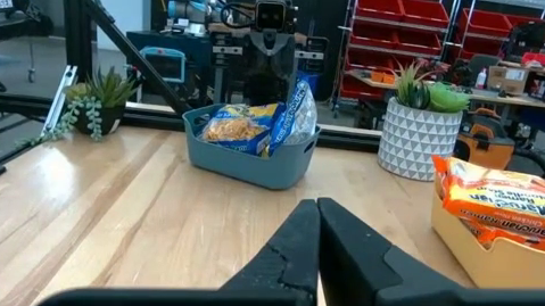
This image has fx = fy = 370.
Query: Kindly provide the distance between the surface at (340,146) and the surface at (460,170).
Result: A string stretched from the surface at (340,146) to the surface at (460,170) would measure 0.34m.
Query: Who is nearer to the camera, the surface at (346,88) or the surface at (460,170)?
Result: Between the surface at (346,88) and the surface at (460,170), the lens is nearest to the surface at (460,170).
Query: I'm trying to tell which is farther from the camera, the surface at (331,81) or the surface at (340,146).
Result: In terms of distance to the camera, between the surface at (331,81) and the surface at (340,146) the larger belongs to the surface at (331,81).
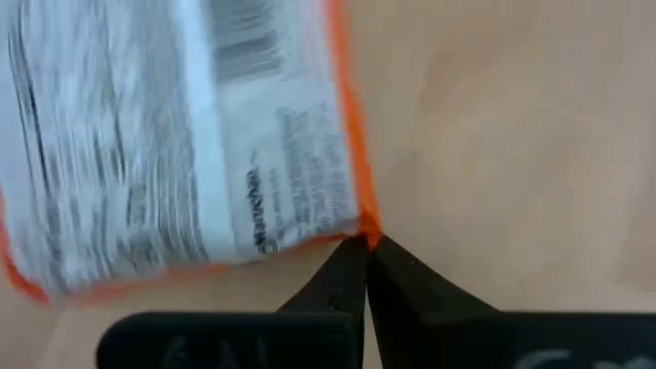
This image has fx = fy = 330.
Query: Kindly provide the distance between the surface at (175,325) and the surface at (154,231).
Result: A string stretched from the surface at (175,325) to the surface at (154,231) would measure 0.07m.
Query: Who is nearer to the camera, the surface at (461,196) or the surface at (154,231)?
Result: Between the surface at (461,196) and the surface at (154,231), the lens is nearest to the surface at (154,231).
Query: I'm trying to tell which is farther from the camera, the surface at (335,76) or the surface at (175,325).
Result: In terms of distance to the camera, between the surface at (335,76) and the surface at (175,325) the larger belongs to the surface at (335,76).
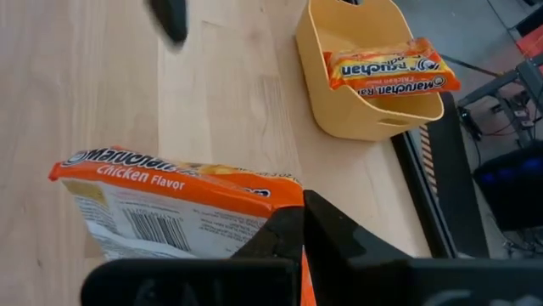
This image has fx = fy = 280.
Query: Kindly provide the distance between the surface at (484,76) and the surface at (21,286).
Result: A string stretched from the surface at (484,76) to the surface at (21,286) would measure 3.75m.
Query: Who is nearer to the camera, the surface at (162,235) or the surface at (488,129)?
Result: Between the surface at (162,235) and the surface at (488,129), the lens is nearest to the surface at (162,235).
Query: I'm trying to tell which is farther from the camera, the surface at (439,90) or the surface at (484,76).
Result: In terms of distance to the camera, between the surface at (439,90) and the surface at (484,76) the larger belongs to the surface at (484,76).
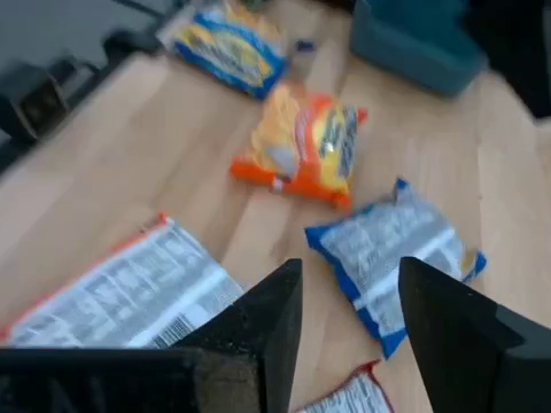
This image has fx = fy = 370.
Query: Kindly provide the distance between the surface at (208,86) and the surface at (310,316).
Result: A string stretched from the surface at (208,86) to the surface at (310,316) would measure 0.27m.
Query: Who is nearer to the camera, the surface at (208,86) or the surface at (201,155)?
Result: Between the surface at (208,86) and the surface at (201,155), the lens is nearest to the surface at (201,155).
Query: I'm trying to tell which is farther from the camera, the surface at (489,223) or the surface at (490,76).
Result: In terms of distance to the camera, between the surface at (489,223) and the surface at (490,76) the larger belongs to the surface at (490,76).
